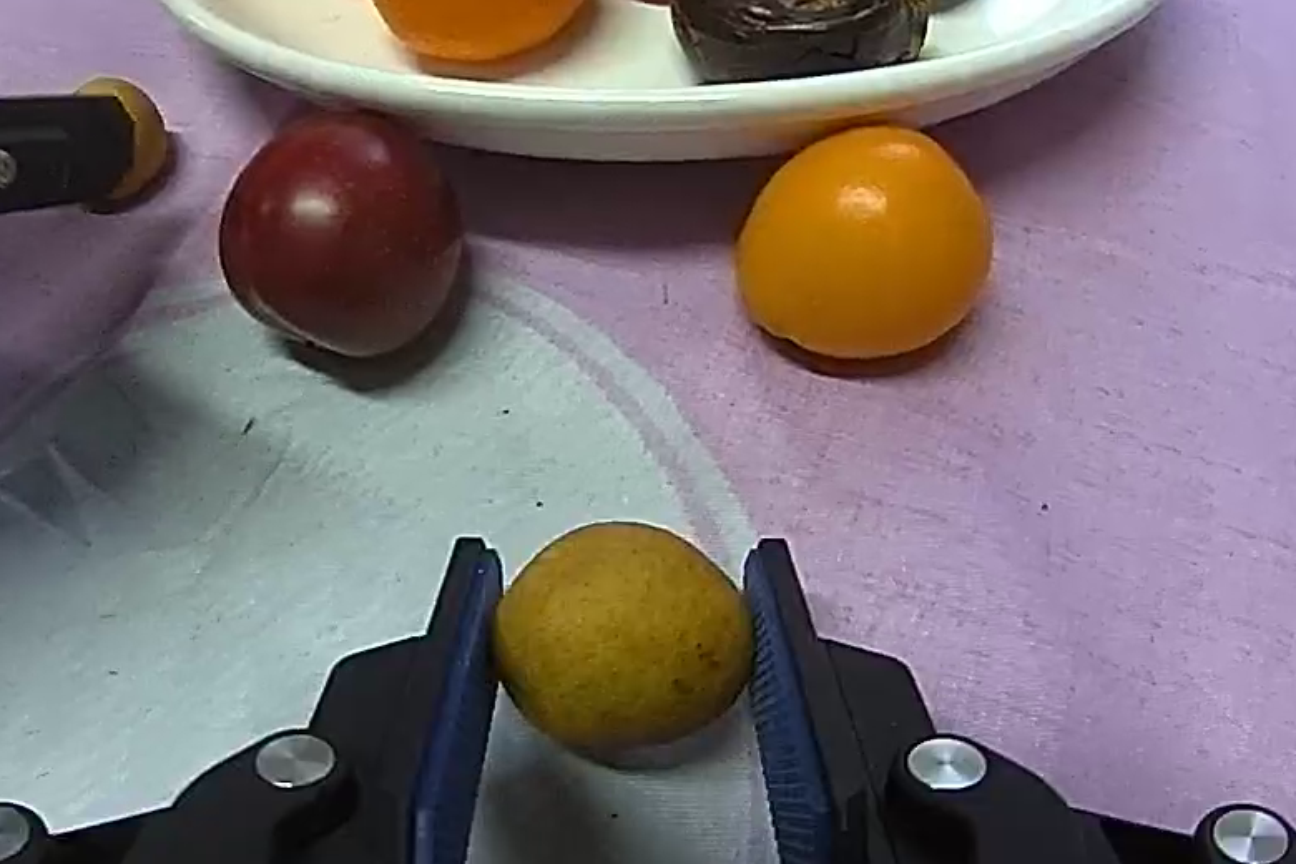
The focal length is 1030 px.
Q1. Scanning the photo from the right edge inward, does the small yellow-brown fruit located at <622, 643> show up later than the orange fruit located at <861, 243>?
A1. yes

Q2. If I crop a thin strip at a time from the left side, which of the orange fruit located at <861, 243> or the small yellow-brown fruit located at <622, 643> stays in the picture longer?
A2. the orange fruit

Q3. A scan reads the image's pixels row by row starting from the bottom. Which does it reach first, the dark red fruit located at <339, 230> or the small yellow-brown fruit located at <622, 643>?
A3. the small yellow-brown fruit

